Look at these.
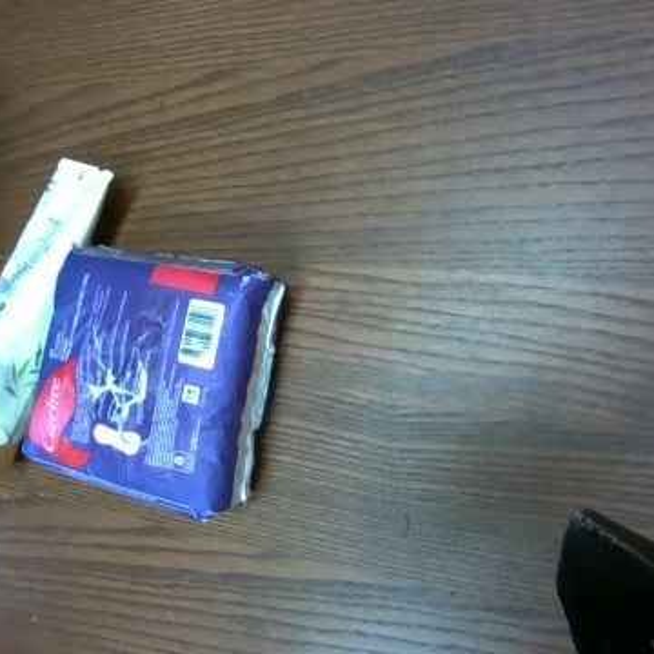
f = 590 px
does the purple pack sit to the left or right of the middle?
left

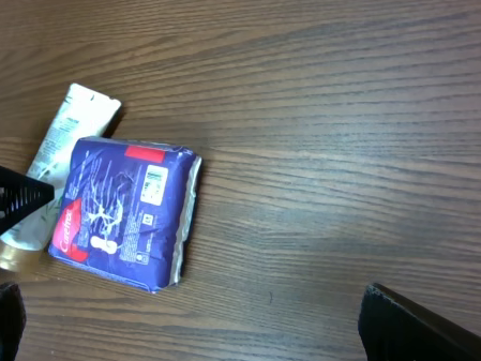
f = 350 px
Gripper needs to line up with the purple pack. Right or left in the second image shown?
left

